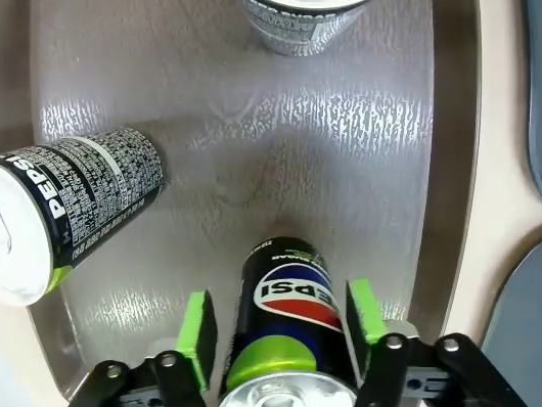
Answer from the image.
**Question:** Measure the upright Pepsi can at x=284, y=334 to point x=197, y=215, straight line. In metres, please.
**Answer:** It comes to 0.115 metres.

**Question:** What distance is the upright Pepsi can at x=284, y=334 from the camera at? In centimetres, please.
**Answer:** I'd estimate 11.9 centimetres.

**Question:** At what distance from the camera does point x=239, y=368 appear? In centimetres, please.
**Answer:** Roughly 11.0 centimetres.

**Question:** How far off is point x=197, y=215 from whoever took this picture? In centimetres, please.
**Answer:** 21.6 centimetres or so.

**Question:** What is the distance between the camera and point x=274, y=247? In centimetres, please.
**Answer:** 20.2 centimetres or so.

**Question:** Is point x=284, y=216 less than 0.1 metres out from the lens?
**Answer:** No

